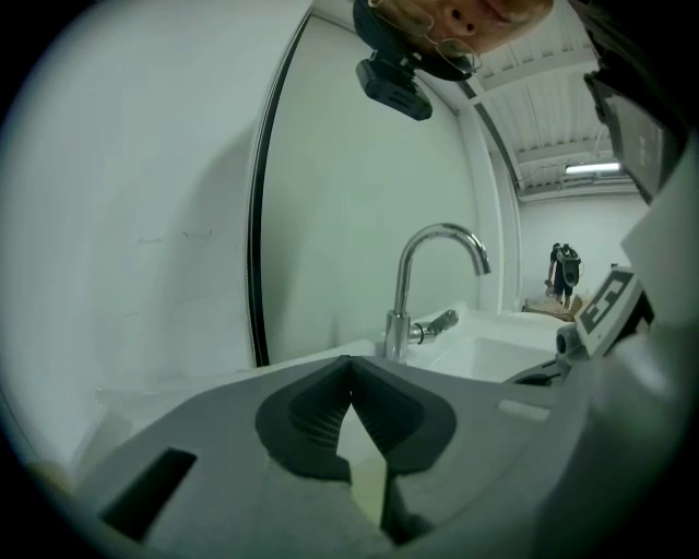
faucet (x, y): (398, 332)
